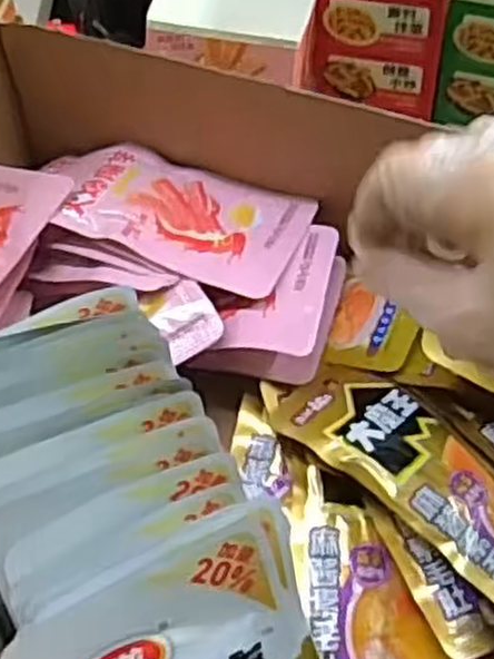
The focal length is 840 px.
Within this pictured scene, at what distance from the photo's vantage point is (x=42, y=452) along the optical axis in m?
0.251

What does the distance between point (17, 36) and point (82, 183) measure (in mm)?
86

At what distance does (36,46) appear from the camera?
42.9 cm

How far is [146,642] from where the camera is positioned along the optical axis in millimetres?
228

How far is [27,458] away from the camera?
0.250 m

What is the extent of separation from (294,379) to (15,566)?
0.177 metres

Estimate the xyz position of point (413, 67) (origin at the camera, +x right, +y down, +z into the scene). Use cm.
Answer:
(9.4, -14.8, 45.5)

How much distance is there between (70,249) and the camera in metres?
0.413

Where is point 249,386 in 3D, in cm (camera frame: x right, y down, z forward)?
(0.2, 2.6, 40.0)

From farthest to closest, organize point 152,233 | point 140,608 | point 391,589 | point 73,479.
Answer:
point 152,233, point 391,589, point 73,479, point 140,608

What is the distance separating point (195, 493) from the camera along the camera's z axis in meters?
0.258

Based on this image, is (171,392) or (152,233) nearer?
(171,392)

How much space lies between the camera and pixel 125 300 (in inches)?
10.78

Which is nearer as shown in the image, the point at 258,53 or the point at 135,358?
the point at 135,358

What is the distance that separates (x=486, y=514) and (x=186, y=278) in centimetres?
16.7

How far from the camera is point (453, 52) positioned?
0.444m

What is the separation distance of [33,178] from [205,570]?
0.263 metres

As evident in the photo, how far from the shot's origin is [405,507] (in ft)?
1.125

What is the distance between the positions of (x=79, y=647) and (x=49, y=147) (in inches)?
13.42

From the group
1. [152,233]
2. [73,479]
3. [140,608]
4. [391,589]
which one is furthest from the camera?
[152,233]

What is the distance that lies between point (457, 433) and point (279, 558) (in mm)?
151

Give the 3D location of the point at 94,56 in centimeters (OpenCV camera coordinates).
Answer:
(-7.8, -13.9, 41.8)

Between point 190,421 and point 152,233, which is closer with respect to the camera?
point 190,421
